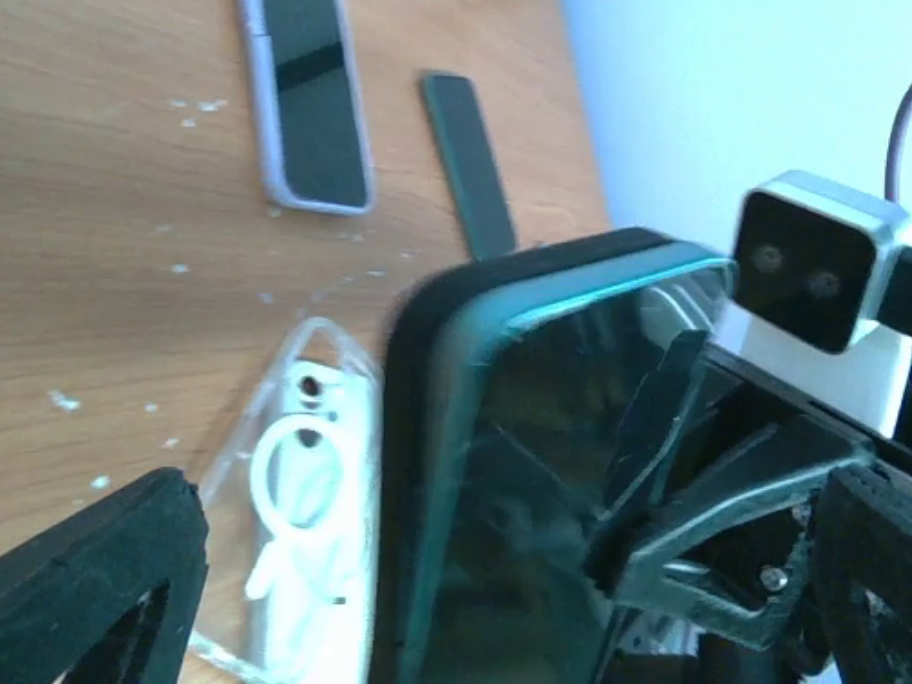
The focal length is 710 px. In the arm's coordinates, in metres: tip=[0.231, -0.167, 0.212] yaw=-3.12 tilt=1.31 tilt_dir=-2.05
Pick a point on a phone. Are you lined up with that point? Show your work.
Phone: at (304, 78)
Where the gripper would land, going straight down: (427, 521)
Offset right in the picture ≈ 0.096 m (measured parallel to the ground, though from here the point appears left of the landing spot)
Offset up in the picture ≈ 0.270 m
Picture right, in the arm's axes = (cos(yaw), sin(yaw)) = (cos(-3.12), sin(-3.12)) = (-1.000, -0.022)
Picture up, in the arm's axes = (-sin(yaw), cos(yaw)) = (0.022, -1.000)
Move = offset right × picture right + offset up × picture up = 0.096 × (-1.000, -0.022) + 0.270 × (0.022, -1.000) = (-0.090, -0.272) m
New position = tip + move = (0.231, -0.167) + (-0.090, -0.272) = (0.141, -0.439) m
Length of the move = √((-0.090)² + (-0.272)²) = 0.287 m
Lined up (within 0.02 m)? 0.287 ≥ 0.02, so no
